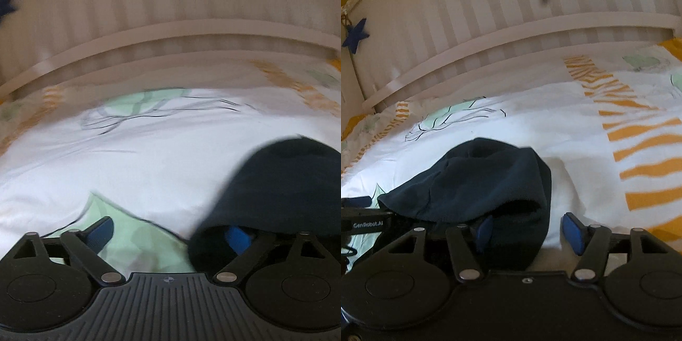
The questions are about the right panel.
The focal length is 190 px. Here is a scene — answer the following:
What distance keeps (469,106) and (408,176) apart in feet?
0.833

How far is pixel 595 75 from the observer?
41.5 centimetres

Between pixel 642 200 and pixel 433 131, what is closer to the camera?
pixel 642 200

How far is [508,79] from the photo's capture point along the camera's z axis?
568 millimetres

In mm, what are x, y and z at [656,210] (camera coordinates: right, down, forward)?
(111, 32, 117)

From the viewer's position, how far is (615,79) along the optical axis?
1.202ft

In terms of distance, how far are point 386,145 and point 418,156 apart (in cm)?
34.4

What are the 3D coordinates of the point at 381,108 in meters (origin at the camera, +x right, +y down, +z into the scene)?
(-0.796, -0.371, 0.946)

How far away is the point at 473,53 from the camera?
0.695 m

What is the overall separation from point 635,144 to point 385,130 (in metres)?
0.913

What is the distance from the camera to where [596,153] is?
0.631 feet

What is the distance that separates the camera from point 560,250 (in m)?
0.123

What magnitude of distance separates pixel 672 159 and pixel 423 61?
3.350 ft

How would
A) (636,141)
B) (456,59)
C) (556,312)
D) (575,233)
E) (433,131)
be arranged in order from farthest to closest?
(456,59), (433,131), (636,141), (575,233), (556,312)

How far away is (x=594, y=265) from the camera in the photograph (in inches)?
2.29

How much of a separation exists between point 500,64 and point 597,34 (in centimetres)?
40.7

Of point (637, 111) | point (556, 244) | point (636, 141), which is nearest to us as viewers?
point (556, 244)

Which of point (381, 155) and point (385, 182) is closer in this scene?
point (385, 182)

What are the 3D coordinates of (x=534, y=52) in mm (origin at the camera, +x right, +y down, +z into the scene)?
(82, -474, 672)

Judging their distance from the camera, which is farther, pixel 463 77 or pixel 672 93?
pixel 463 77

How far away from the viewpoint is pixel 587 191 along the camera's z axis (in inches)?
6.35

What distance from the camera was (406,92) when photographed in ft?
2.868

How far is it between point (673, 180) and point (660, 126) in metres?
0.094
